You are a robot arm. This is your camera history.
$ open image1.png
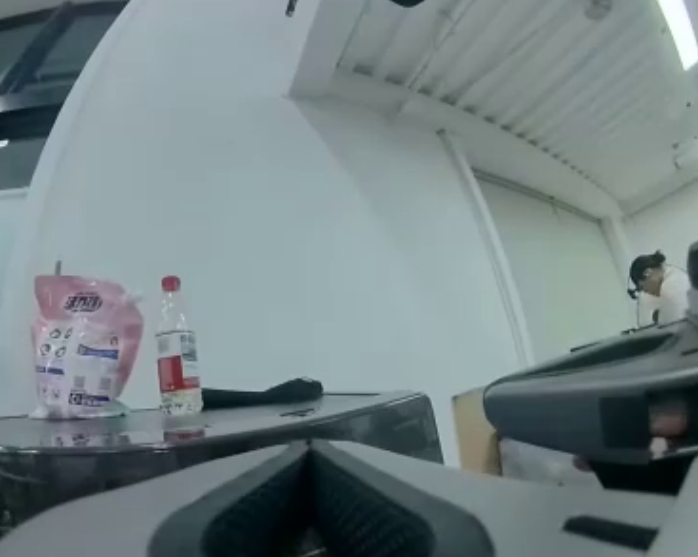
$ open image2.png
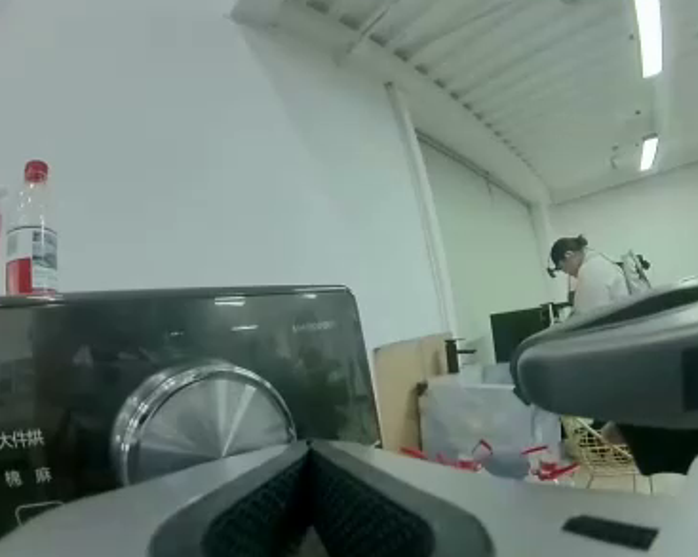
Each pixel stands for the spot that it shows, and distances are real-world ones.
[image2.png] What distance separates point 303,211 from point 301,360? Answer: 101.8 centimetres
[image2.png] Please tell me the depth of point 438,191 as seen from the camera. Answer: 219.3 centimetres
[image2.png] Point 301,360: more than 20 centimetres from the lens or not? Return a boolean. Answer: false
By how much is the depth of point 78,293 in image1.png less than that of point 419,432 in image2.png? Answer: 93.8 centimetres
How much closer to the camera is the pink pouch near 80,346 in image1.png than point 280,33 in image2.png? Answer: 90.0 centimetres
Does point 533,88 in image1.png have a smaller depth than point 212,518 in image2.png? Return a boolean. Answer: false
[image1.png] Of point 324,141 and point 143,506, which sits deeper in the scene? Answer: point 324,141
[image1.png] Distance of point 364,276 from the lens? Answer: 117.3 centimetres
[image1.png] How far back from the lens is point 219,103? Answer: 113.5 centimetres
